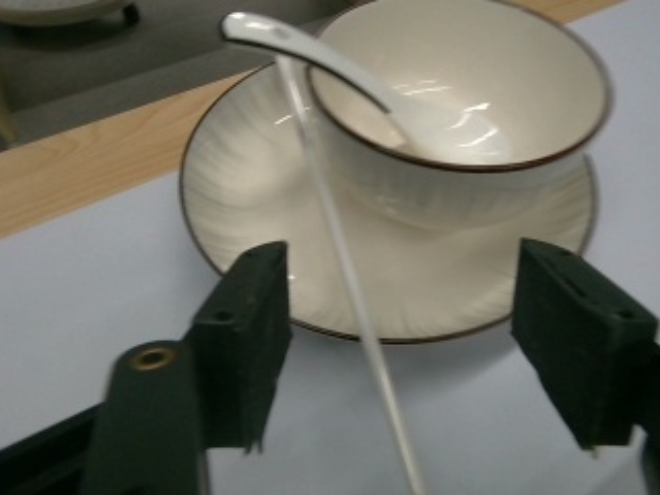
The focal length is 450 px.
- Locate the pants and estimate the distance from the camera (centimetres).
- I can't find the pants in this picture.
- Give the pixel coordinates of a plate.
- 260,186
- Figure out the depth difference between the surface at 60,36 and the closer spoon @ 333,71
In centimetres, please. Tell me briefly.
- by 133.7 centimeters
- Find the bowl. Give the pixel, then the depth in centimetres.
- 496,114, 20.1 centimeters
